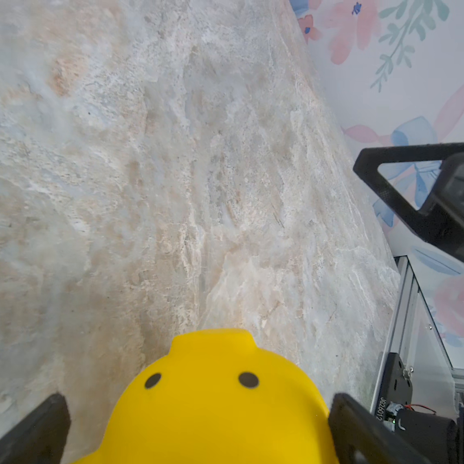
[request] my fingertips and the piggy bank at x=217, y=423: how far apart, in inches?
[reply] 0.5 in
